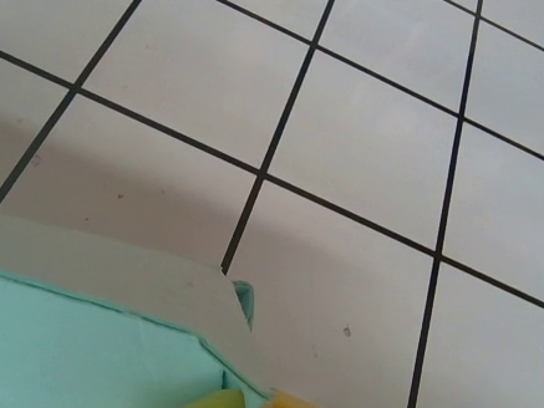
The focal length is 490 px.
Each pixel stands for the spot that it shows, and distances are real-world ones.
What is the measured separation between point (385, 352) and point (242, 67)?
165 mm

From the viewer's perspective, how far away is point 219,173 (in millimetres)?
239

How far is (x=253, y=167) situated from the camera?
24.7 cm

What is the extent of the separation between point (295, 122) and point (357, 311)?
4.14 inches

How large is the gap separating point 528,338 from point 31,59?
28.3 cm

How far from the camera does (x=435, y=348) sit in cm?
23.3

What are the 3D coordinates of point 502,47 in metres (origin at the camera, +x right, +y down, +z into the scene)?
(0.158, -0.107, 0.358)

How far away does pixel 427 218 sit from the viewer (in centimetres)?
26.8

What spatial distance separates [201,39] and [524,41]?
0.782 feet

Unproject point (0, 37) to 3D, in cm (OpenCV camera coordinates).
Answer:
(-13.3, -8.1, 23.4)

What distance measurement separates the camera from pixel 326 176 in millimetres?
259

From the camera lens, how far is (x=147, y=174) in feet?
0.742

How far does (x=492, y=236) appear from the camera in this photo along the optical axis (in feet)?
0.906

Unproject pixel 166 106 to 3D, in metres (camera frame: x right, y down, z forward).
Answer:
(-0.053, -0.049, 0.247)

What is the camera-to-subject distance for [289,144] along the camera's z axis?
260 millimetres

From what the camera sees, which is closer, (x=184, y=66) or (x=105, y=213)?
(x=105, y=213)

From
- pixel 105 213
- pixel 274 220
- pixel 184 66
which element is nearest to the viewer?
pixel 105 213

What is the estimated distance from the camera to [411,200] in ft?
0.884

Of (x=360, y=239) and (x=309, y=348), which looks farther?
(x=360, y=239)

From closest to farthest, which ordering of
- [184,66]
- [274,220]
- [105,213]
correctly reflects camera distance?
[105,213] < [274,220] < [184,66]

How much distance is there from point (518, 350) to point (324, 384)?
0.107 m

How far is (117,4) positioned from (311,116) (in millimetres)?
122
